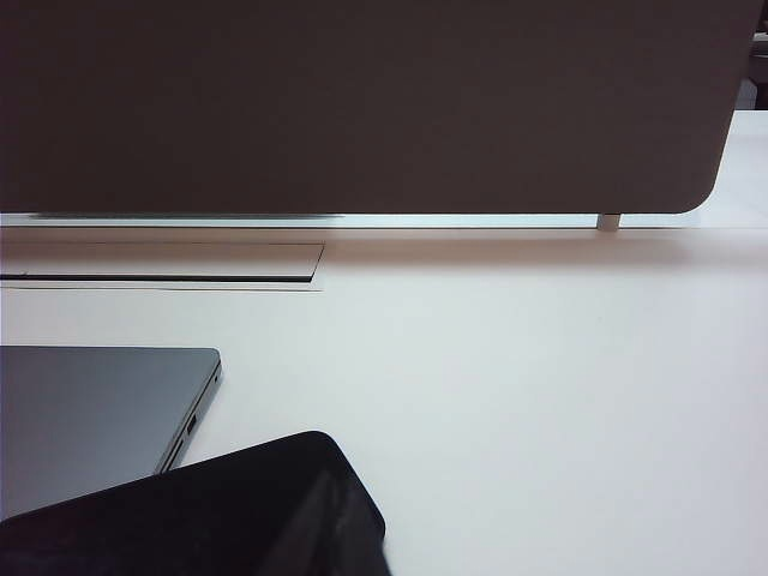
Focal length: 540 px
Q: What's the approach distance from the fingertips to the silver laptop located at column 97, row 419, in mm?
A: 168 millimetres
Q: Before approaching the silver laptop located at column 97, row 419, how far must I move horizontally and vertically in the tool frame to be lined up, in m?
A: Left 0.17 metres, then down 0.15 metres
